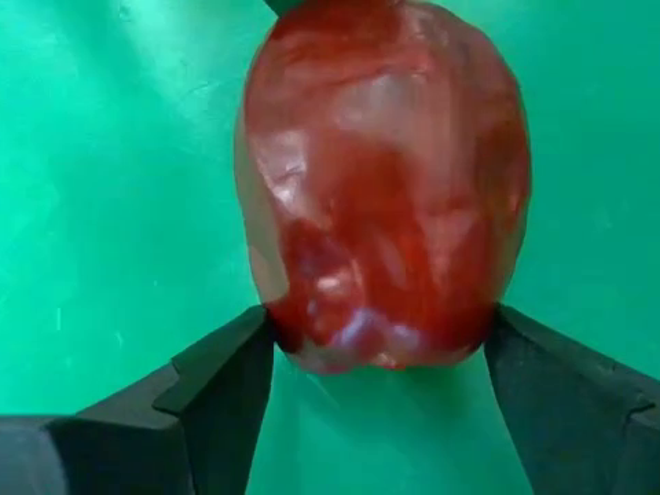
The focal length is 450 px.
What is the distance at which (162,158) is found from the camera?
166mm

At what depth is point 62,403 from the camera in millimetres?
129

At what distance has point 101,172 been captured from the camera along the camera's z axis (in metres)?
0.164

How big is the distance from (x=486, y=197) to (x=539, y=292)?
6.8 cm

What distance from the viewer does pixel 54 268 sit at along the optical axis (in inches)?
5.83

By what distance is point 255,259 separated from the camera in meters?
0.101

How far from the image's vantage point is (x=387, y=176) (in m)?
0.082

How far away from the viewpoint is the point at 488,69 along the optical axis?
0.091 meters

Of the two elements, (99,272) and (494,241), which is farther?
(99,272)

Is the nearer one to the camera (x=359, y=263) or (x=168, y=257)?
(x=359, y=263)

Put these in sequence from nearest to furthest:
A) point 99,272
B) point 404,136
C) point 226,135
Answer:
1. point 404,136
2. point 99,272
3. point 226,135

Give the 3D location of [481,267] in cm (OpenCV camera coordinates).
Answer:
(3.0, 0.4, 8.6)

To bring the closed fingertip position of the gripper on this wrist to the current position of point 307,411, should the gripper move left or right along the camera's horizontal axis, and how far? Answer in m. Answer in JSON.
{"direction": "left", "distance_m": 0.020}

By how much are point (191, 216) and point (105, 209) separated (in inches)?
1.23

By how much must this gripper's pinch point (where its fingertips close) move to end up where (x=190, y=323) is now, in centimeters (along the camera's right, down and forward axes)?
(-5.6, 0.3, 2.9)

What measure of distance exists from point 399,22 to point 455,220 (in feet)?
0.137

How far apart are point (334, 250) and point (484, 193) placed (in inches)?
1.23

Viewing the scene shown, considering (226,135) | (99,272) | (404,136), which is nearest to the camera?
(404,136)

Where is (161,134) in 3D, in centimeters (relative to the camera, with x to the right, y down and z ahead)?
(-6.4, -4.3, 17.1)

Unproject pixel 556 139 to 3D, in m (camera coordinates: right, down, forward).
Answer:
(0.084, -0.040, 0.163)

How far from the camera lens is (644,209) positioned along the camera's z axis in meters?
0.149

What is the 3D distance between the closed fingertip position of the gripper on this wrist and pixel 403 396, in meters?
0.029

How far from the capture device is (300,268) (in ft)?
0.282

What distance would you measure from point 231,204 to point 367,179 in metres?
0.085

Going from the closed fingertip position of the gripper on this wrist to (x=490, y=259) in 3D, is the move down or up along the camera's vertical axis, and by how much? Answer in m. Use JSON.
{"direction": "up", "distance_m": 0.018}

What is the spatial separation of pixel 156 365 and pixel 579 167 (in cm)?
15.8
